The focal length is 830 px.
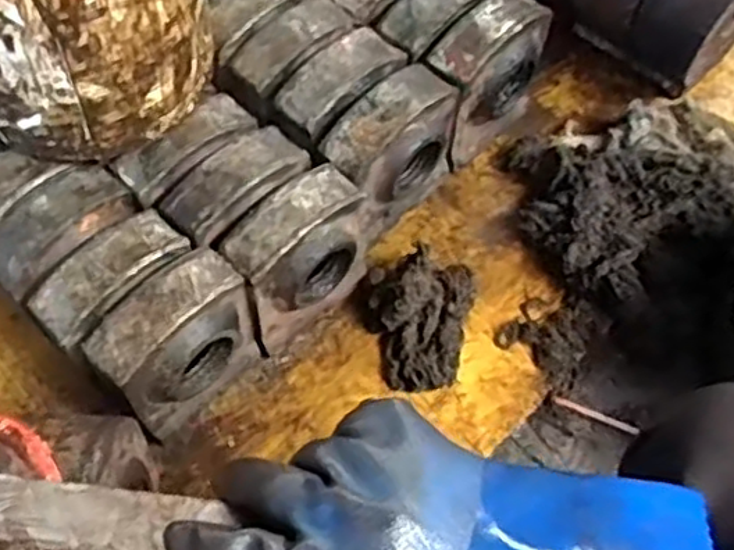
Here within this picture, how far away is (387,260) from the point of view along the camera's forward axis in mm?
1010

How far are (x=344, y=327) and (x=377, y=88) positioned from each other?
0.896 ft

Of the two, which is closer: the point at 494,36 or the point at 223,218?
the point at 223,218

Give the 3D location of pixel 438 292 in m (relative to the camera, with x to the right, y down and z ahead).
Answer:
(0.079, 0.019, 0.949)

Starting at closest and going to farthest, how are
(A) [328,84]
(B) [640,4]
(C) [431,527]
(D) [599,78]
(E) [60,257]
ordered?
1. (C) [431,527]
2. (E) [60,257]
3. (A) [328,84]
4. (B) [640,4]
5. (D) [599,78]

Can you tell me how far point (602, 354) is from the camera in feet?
3.205

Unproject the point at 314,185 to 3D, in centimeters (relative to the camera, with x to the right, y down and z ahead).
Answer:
(-5.4, -9.2, 84.5)

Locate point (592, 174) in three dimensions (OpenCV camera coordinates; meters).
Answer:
(0.271, -0.123, 1.032)

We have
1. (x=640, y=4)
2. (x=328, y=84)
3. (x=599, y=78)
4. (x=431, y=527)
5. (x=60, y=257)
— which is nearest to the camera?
(x=431, y=527)

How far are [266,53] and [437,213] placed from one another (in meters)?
0.295

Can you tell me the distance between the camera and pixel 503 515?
1.217 feet

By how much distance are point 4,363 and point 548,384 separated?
615 millimetres

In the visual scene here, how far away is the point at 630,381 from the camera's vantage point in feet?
3.218

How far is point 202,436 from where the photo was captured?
2.945 ft

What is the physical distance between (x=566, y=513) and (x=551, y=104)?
0.875 m

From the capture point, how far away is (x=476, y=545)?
351 millimetres

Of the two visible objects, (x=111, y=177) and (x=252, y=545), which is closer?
(x=252, y=545)

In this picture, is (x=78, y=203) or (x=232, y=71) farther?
(x=232, y=71)

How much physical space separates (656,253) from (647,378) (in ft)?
0.471

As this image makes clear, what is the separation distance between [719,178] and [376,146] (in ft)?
1.410

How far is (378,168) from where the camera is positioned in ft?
2.925

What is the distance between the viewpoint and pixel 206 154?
2.787 feet

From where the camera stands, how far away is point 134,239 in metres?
0.801
